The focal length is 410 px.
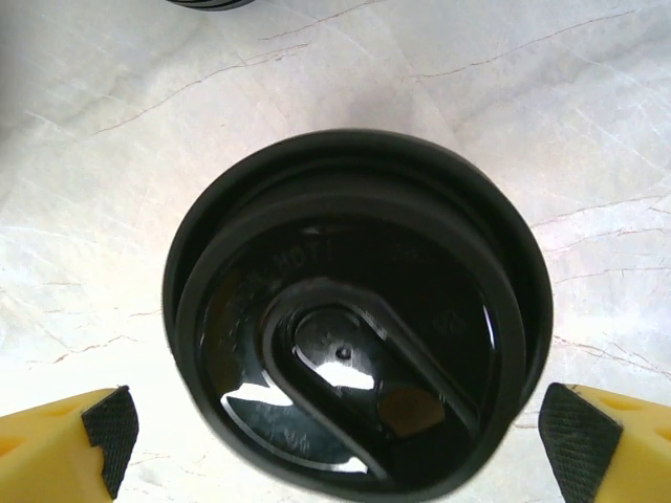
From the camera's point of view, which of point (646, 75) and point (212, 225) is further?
point (646, 75)

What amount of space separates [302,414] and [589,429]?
0.06m

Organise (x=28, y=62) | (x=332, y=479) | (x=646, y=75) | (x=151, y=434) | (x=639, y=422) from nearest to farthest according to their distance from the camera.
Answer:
(x=639, y=422), (x=332, y=479), (x=646, y=75), (x=28, y=62), (x=151, y=434)

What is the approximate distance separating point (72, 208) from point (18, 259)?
0.05 m

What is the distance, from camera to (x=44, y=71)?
19.2 centimetres

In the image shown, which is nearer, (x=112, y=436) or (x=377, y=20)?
(x=112, y=436)

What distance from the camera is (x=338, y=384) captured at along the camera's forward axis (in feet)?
0.28

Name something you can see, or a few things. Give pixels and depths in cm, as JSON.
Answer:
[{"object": "black lid", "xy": [356, 326], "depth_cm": 8.2}]

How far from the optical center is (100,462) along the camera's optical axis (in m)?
0.08

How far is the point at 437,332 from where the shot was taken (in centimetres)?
8.0

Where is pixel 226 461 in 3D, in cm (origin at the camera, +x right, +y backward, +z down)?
(-6.4, -25.4, 13.0)

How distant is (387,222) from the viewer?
7.4 centimetres

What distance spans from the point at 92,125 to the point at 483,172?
18.6 cm

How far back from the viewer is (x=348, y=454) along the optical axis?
0.09m

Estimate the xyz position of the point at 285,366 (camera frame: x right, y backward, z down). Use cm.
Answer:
(-0.9, -8.5, 2.3)

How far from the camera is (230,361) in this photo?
0.09 meters

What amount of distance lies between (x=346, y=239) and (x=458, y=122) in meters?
0.13

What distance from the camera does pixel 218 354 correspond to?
0.09 m
